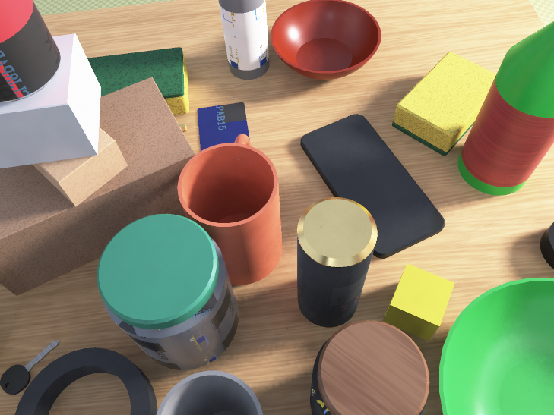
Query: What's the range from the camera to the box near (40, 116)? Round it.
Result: 34 cm.
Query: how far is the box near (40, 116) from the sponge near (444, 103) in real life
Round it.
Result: Around 38 cm, point to point.
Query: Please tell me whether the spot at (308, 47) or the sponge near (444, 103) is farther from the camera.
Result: The spot at (308, 47), it's more distant.
